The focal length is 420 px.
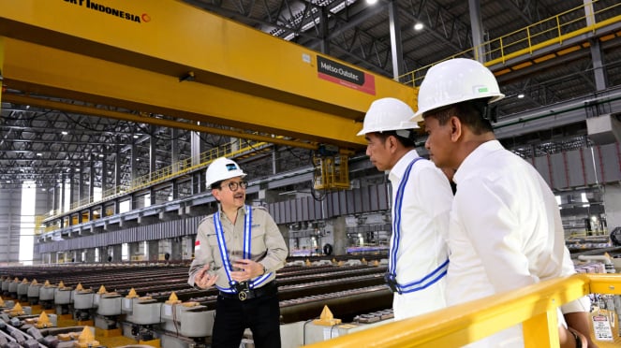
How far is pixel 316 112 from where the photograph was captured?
8.38 meters

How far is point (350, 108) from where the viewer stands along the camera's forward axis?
8055 millimetres

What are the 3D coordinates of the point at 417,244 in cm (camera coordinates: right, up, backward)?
(47, -31, -185)

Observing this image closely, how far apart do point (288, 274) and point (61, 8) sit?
248 inches

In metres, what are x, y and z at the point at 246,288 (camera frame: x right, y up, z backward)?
(-0.42, -0.76, -2.78)

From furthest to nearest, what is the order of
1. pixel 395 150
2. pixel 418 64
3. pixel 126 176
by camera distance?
1. pixel 126 176
2. pixel 418 64
3. pixel 395 150

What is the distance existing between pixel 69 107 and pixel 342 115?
4.95 metres

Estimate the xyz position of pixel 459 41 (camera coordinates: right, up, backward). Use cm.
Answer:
(676, 601, -1917)

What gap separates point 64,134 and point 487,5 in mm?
31707

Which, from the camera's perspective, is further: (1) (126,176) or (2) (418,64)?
(1) (126,176)

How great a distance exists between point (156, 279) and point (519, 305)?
944cm

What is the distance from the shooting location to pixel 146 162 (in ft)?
128

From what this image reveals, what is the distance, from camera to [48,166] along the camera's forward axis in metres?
38.4

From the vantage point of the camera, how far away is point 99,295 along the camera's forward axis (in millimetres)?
5430

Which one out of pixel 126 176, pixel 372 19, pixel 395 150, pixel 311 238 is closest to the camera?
pixel 395 150

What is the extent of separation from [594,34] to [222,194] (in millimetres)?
10981

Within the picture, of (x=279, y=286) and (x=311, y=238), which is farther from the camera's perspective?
(x=311, y=238)

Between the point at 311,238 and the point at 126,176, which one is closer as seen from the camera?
the point at 311,238

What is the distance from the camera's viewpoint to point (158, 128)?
2911 centimetres

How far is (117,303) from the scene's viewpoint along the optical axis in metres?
5.21

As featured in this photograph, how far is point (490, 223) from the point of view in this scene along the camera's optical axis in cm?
113

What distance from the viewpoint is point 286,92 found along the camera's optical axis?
6.96 metres

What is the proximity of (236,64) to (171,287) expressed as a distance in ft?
12.8
